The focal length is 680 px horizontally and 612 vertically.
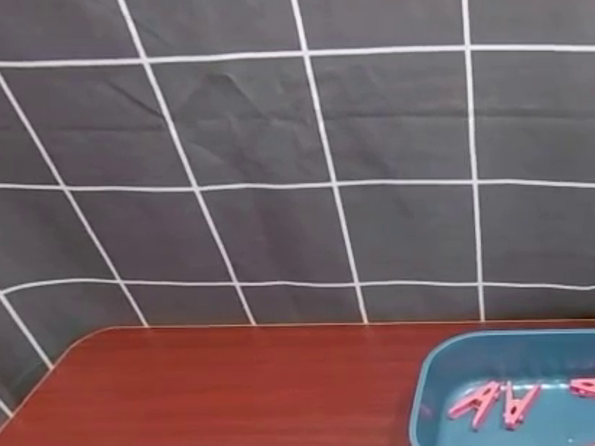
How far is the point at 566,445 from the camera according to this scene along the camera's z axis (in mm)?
500

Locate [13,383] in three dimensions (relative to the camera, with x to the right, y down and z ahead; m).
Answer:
(-0.277, 0.181, 0.754)

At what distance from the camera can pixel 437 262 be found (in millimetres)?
651

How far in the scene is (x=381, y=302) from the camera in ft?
2.289

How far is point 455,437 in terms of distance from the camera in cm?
54.0

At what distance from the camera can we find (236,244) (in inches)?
27.30

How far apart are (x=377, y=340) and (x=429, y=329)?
56mm

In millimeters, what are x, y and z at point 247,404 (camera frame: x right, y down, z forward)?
(-47, 185, 637)

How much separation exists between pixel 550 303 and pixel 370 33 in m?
0.328

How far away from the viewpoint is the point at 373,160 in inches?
23.80

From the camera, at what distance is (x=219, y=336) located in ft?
2.467

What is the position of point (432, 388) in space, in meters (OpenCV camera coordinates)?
(0.116, 0.162, 0.584)

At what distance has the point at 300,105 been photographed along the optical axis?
590mm

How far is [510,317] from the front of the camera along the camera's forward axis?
2.198ft
